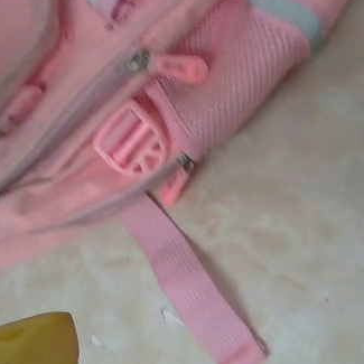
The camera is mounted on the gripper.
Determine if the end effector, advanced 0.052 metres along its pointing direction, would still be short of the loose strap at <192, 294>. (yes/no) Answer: Yes
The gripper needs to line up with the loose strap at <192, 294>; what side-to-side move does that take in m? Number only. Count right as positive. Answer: -0.031
